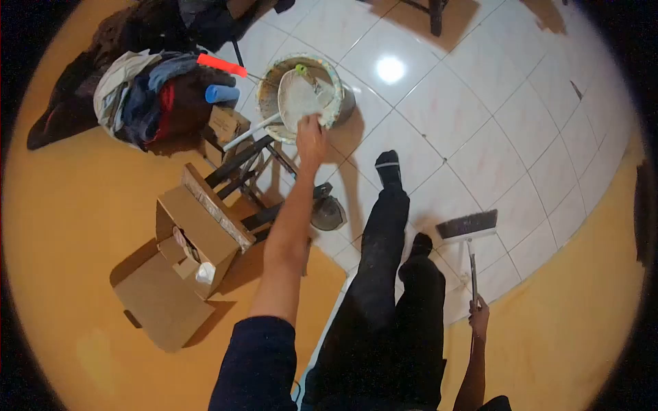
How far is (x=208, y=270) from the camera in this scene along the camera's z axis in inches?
24.12

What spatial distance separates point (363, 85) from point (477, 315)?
2.949 ft

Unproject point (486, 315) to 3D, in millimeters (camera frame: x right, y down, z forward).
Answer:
(443, 286, 414)

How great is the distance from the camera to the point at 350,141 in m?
0.85

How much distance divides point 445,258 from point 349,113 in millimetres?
808

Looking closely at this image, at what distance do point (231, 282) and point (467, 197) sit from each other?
96.7 centimetres

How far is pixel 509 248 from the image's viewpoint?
0.77 m

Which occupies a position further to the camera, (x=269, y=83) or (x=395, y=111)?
(x=395, y=111)

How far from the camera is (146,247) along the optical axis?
515mm

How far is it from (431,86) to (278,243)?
0.79 m

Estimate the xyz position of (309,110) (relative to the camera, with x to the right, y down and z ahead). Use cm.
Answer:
(-6.4, -35.2, 66.1)

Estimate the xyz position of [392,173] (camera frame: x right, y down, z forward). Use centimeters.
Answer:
(26.6, -16.3, 83.7)

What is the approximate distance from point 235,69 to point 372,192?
2.312 feet

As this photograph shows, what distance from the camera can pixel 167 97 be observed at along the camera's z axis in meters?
0.58

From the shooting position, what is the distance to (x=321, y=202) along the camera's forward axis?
3.128 feet

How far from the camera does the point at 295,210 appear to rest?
368 millimetres

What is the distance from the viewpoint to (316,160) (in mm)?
460

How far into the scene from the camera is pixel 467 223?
68.0cm

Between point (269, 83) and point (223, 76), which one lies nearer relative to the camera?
point (269, 83)

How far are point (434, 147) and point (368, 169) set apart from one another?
0.965 ft
